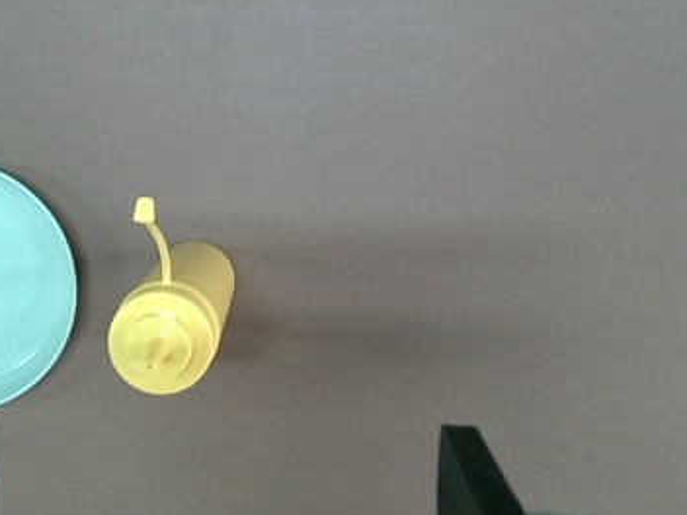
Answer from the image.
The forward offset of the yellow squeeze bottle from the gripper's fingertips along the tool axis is 25.7 centimetres.
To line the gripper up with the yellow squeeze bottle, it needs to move 4.7 centimetres to the left.
